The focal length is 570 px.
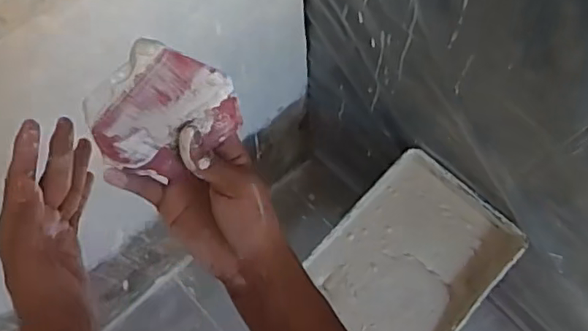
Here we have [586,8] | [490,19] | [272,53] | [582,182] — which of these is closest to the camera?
[586,8]

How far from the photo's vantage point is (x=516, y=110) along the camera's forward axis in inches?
29.79

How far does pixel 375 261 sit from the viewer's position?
1.012m

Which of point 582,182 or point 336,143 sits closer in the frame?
point 582,182

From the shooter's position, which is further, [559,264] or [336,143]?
[336,143]

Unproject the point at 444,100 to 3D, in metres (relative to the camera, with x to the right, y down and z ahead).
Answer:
(0.231, -0.100, 0.860)

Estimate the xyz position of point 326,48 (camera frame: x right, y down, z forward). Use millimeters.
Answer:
(60, -217, 1051)

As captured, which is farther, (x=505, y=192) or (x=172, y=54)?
(x=505, y=192)

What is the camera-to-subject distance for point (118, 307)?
1419 mm

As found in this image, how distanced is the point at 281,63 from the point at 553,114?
1.764 ft

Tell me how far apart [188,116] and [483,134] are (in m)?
0.581

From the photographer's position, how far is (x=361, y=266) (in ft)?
3.321

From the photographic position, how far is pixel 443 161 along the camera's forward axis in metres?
1.020

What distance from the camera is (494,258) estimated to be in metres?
0.999

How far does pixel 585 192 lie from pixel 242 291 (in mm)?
543

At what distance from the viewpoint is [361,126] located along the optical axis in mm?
1179

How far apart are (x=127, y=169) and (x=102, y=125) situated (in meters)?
0.043

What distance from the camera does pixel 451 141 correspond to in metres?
0.951

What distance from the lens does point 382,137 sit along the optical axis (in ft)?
3.718

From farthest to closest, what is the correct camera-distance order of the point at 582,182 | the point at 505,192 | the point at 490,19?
the point at 505,192, the point at 582,182, the point at 490,19

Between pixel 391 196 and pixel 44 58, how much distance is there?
2.119 ft

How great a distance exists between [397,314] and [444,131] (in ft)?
1.066

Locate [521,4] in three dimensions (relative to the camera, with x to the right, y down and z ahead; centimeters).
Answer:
(24.7, -17.5, 60.5)
